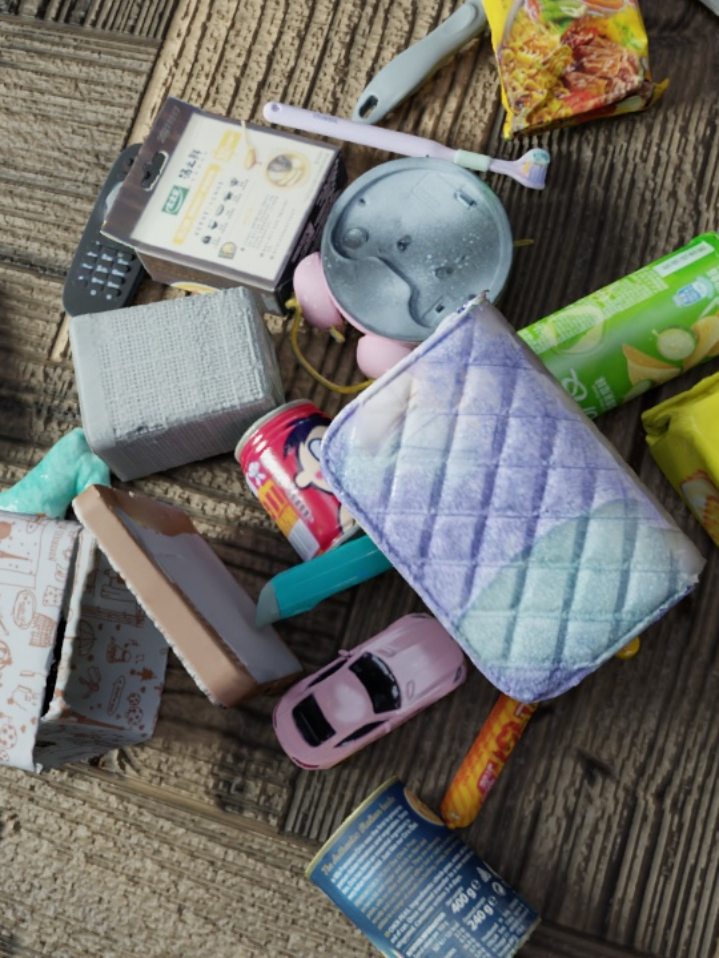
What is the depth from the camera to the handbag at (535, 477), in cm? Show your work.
Edge pixels: (389, 370), (622, 649)
Actual size across the view ~ 19.7 cm
Size in the image = sqrt((622 - 389)**2 + (649 - 370)**2) = 363 px
Focal length ~ 1220 px
Depth = focal length * actual size / size in the image = 1220 * 19.7 / 363 = 66.2 cm
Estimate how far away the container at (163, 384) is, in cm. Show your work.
Edge pixels: (78, 404), (279, 367)
Actual size across the view ~ 12.8 cm
Size in the image = sqrt((279 - 78)**2 + (404 - 367)**2) = 204 px
Depth = focal length * actual size / size in the image = 1220 * 12.8 / 204 = 76.5 cm
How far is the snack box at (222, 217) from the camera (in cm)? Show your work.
Edge pixels: (124, 178), (320, 235)
Actual size across the view ~ 13.5 cm
Size in the image = sqrt((320 - 124)**2 + (235 - 178)**2) = 204 px
Depth = focal length * actual size / size in the image = 1220 * 13.5 / 204 = 80.7 cm
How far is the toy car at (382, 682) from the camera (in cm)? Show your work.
Edge pixels: (282, 748), (452, 636)
Actual size across the view ~ 12.0 cm
Size in the image = sqrt((452 - 282)**2 + (748 - 636)**2) = 204 px
Depth = focal length * actual size / size in the image = 1220 * 12.0 / 204 = 71.8 cm
